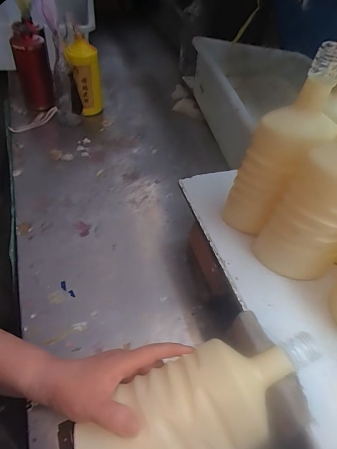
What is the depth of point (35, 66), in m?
0.681
